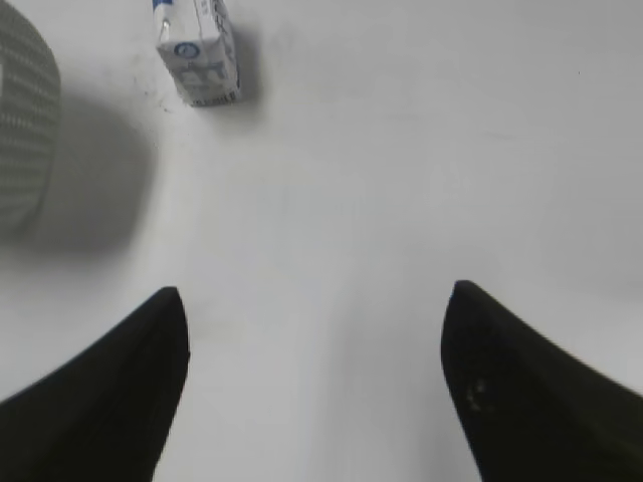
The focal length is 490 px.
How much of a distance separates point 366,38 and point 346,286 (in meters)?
0.198

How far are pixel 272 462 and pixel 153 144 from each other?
25.0 centimetres

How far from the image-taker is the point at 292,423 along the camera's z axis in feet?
1.185

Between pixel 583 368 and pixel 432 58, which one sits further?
pixel 432 58

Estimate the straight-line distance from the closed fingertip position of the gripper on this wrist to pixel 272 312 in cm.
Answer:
25.4

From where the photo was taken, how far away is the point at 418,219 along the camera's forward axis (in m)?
0.385

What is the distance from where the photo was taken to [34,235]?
0.361 m

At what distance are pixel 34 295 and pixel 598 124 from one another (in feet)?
1.487

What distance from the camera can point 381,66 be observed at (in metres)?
0.395

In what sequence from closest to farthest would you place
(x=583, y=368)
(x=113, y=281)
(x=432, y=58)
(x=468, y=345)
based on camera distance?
(x=583, y=368) → (x=468, y=345) → (x=113, y=281) → (x=432, y=58)

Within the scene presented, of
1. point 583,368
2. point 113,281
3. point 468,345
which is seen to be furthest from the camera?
point 113,281

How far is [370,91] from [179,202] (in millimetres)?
172

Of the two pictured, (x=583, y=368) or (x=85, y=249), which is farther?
(x=85, y=249)

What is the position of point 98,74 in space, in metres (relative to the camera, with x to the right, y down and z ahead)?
(-0.170, -0.112, 0.376)

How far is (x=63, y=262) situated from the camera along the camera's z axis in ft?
1.185

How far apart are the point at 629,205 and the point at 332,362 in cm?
26.9

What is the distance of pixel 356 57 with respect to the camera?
39.4cm

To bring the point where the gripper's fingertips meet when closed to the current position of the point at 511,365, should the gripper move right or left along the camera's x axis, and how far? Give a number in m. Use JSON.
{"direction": "right", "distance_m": 0.034}

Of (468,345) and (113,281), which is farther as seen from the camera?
(113,281)

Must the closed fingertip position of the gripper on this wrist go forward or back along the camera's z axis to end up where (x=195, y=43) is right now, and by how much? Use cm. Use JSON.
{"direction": "forward", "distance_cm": 16.1}

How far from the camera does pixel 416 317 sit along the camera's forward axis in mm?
377

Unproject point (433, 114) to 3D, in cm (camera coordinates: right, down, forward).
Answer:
(8.8, -8.6, 39.4)

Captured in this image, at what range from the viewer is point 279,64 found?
38.8 centimetres

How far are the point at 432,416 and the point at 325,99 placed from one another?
255 mm

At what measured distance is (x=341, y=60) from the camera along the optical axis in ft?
1.288

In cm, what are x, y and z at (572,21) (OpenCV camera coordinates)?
(20.5, -16.6, 41.1)

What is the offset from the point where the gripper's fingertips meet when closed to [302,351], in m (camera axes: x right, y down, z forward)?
(-0.014, 0.071, 0.246)
